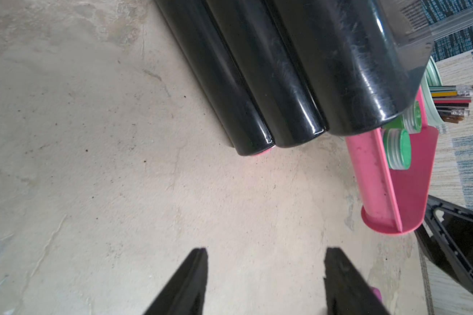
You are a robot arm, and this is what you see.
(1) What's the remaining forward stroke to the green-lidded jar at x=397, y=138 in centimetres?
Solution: The gripper's remaining advance to be level with the green-lidded jar at x=397, y=138 is 12.1 cm.
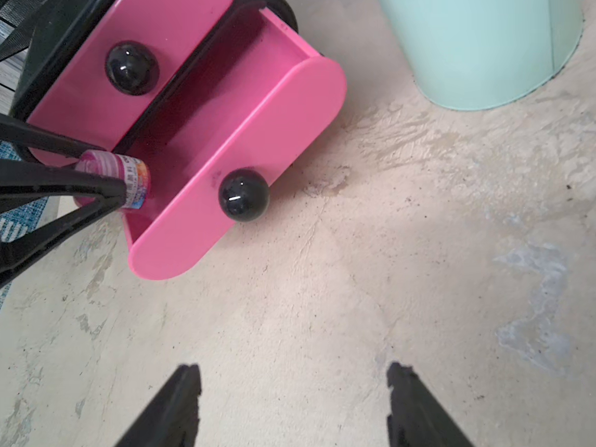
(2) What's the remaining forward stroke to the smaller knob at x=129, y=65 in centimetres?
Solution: The gripper's remaining advance to be level with the smaller knob at x=129, y=65 is 15.4 cm.
